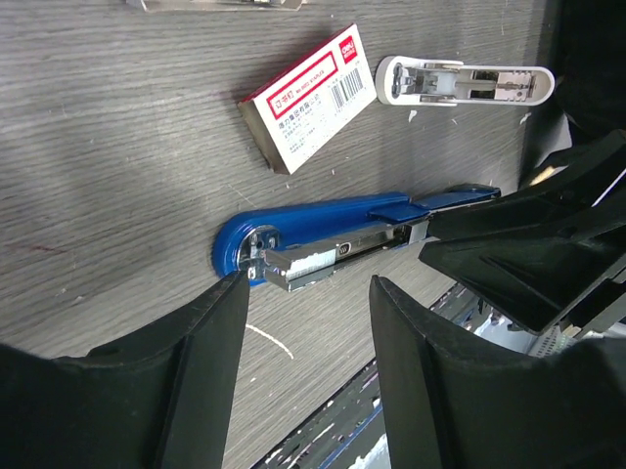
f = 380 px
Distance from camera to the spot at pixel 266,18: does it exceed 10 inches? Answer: No.
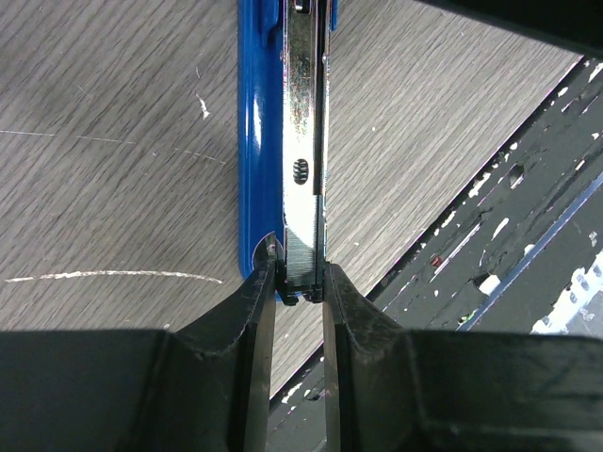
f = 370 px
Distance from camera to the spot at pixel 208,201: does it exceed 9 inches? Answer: No.
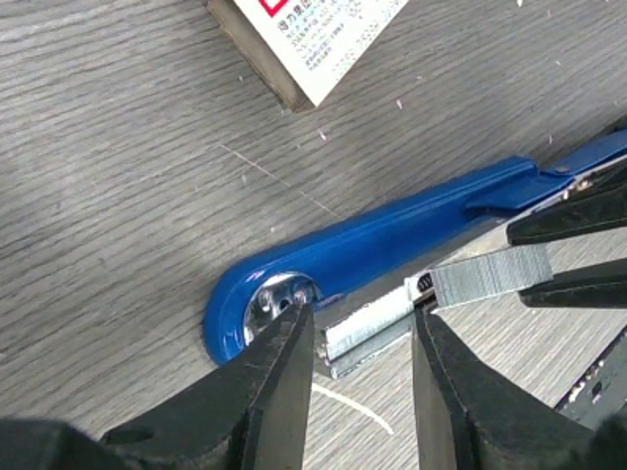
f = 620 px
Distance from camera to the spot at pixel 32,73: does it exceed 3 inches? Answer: Yes.
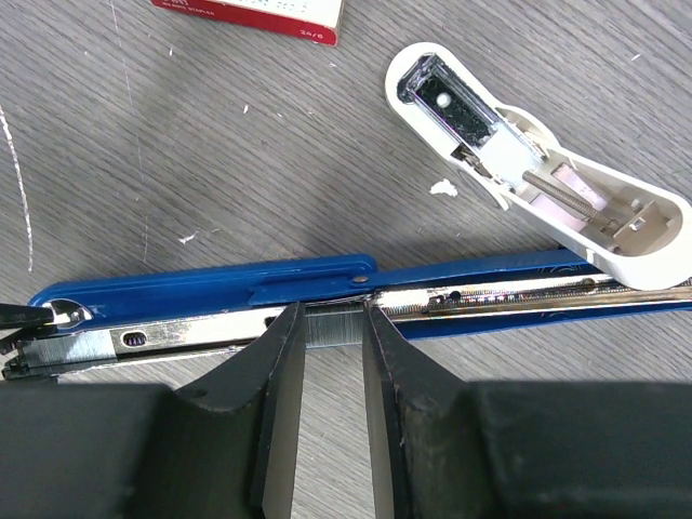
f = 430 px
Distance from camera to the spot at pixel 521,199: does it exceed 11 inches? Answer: No.
